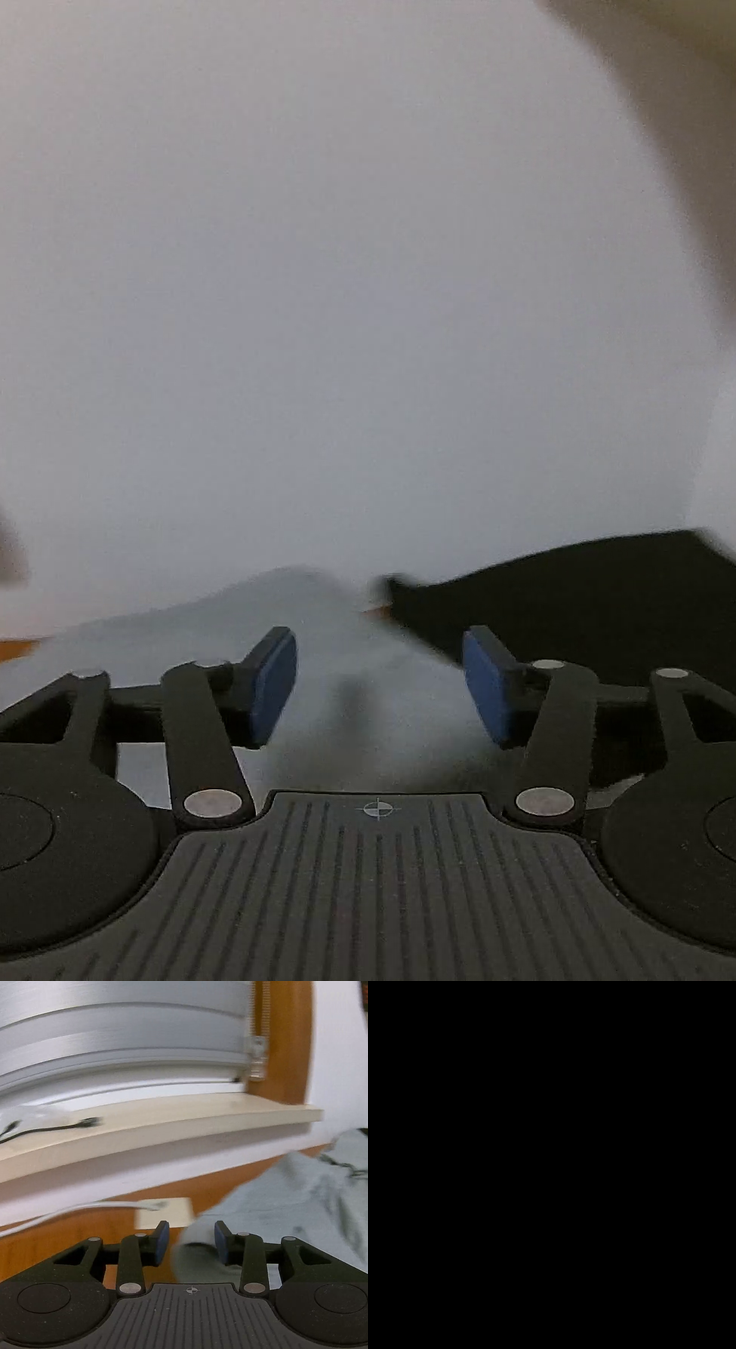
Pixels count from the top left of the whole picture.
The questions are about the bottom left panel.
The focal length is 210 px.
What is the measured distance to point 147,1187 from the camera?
312 mm

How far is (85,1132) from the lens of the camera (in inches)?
8.18

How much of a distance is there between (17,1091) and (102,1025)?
0.16 meters

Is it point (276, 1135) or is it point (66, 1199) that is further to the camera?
point (276, 1135)

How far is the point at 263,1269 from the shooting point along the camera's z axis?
0.220 feet

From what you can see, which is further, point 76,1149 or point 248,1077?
point 248,1077

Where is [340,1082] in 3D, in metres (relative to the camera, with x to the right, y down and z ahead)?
(0.423, -0.232, 0.428)

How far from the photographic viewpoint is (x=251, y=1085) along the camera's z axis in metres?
0.40

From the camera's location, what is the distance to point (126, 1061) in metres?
0.28

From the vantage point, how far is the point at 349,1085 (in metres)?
0.45

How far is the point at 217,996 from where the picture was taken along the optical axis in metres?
0.28

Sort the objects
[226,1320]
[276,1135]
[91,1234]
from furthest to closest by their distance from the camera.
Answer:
[276,1135] → [91,1234] → [226,1320]

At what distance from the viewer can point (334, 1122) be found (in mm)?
486

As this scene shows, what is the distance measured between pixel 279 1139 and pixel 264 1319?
40.5cm

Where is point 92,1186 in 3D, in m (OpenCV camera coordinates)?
(-0.126, 0.030, 0.271)

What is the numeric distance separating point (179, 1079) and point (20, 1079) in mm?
263

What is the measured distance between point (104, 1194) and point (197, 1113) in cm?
16.8
